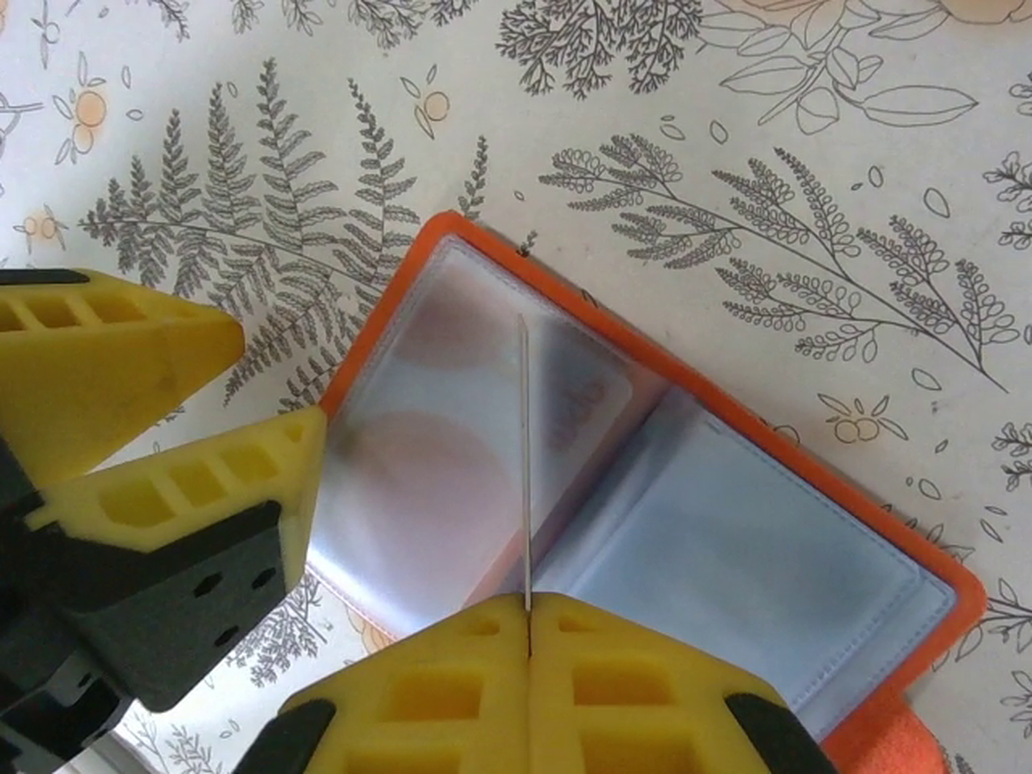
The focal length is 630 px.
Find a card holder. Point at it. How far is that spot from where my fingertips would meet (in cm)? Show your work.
Where the fingertips would meet: at (528, 626), depth: about 9.3 cm
Card holder: at (682, 516), depth: about 14.6 cm
Ahead = object depth - fingertip depth = 14.6 - 9.3 = 5.3 cm
Right of the fingertips: about 3.6 cm
Down from the fingertips: about -0.5 cm
Total distance = sqrt(ahead^2 + right^2 + down^2) = sqrt(5.3^2 + 3.6^2 + (-0.5)^2) = 6.4 cm
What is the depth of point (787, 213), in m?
0.14
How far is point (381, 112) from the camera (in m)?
0.17
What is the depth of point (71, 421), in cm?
14.5
